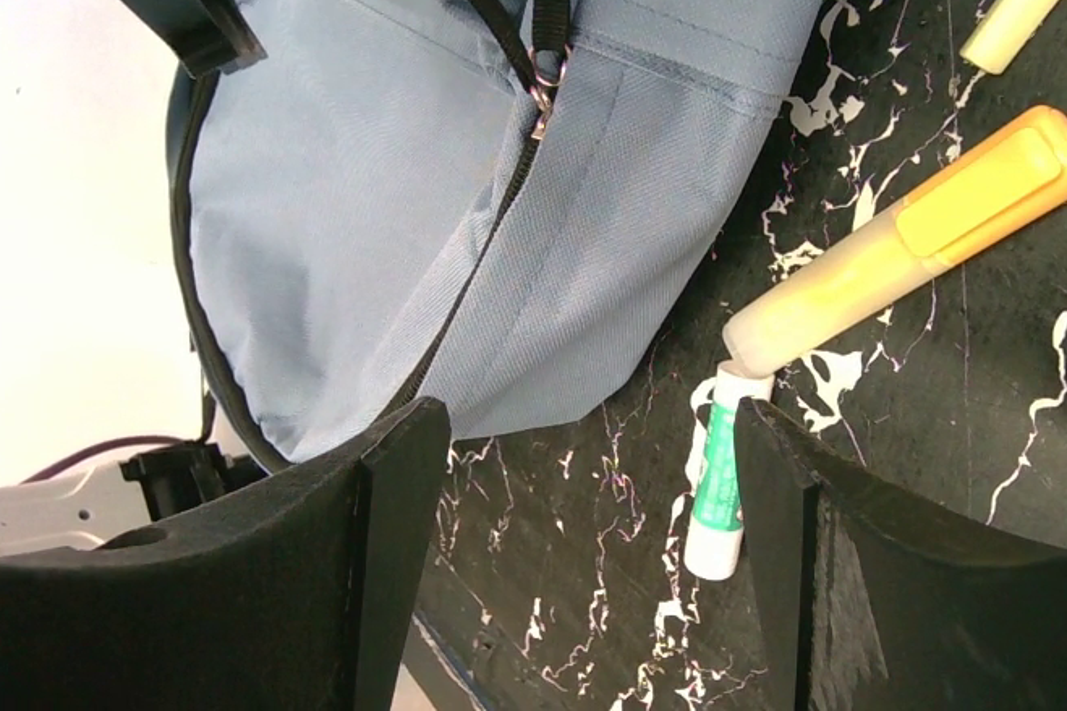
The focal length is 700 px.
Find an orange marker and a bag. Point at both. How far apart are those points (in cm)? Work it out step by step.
Orange marker: at (1025, 169), depth: about 16.6 cm
Bag: at (493, 280), depth: about 18.5 cm
Difference across the image: about 13.3 cm
Depth difference = 18.5 - 16.6 = 1.9 cm
Distance = sqrt(difference across the image^2 + depth difference^2) = sqrt(13.3^2 + 1.9^2) = 13.4 cm
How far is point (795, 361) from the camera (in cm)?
24.0
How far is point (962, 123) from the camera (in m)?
0.191
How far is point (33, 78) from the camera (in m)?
0.563
